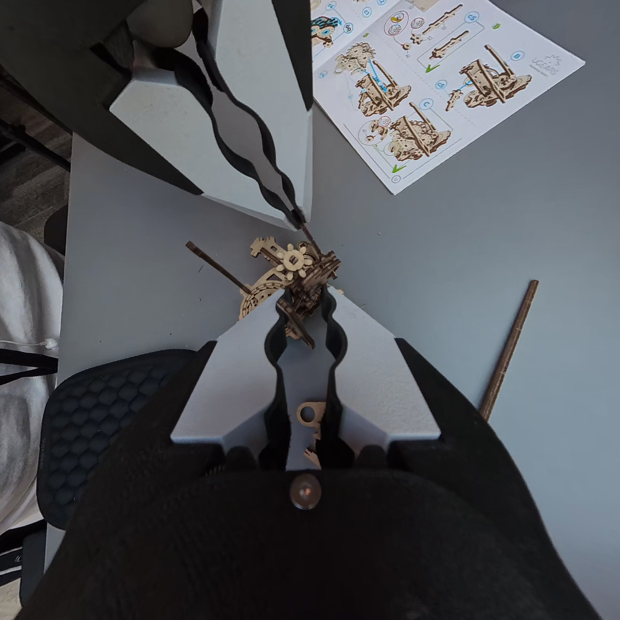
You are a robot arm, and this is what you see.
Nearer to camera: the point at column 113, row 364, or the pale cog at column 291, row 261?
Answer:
The closer one is the pale cog at column 291, row 261.
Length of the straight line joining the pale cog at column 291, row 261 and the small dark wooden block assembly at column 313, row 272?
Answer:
That's roughly 1.2cm.
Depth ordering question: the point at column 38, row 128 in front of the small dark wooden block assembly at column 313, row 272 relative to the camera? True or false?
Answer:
false
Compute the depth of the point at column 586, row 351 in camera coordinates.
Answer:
Depth: 14.1cm.
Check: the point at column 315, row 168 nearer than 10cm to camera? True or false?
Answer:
false
